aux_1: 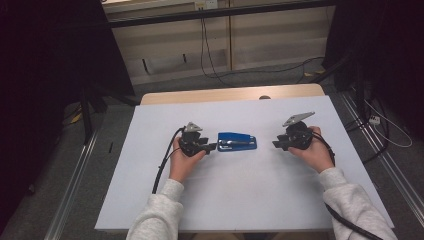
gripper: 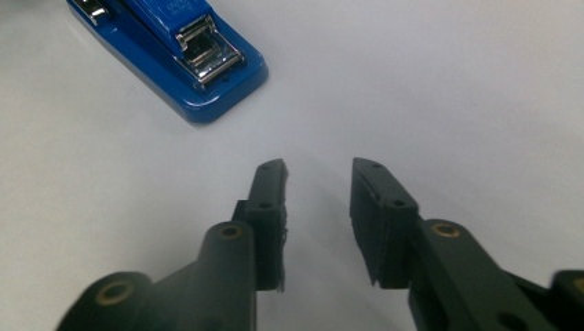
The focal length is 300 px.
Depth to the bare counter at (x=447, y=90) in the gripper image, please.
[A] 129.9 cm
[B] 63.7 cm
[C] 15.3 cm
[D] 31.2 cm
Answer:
C
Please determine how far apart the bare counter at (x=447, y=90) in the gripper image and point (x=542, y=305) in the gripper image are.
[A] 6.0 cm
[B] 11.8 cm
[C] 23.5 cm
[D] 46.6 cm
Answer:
B
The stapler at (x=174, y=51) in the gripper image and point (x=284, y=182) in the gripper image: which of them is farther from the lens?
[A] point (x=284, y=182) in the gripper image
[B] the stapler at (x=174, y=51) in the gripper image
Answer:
B
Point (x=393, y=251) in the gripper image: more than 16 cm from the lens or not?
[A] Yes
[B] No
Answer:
B
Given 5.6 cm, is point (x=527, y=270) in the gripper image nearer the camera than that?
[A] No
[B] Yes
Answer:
A
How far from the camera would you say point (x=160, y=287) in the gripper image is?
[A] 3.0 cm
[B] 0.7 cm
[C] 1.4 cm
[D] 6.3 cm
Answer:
D
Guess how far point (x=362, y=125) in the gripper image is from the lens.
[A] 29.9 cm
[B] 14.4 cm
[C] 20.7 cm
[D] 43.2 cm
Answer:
B
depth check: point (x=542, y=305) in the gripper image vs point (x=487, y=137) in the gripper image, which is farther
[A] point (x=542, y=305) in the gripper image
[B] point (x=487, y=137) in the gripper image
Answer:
B
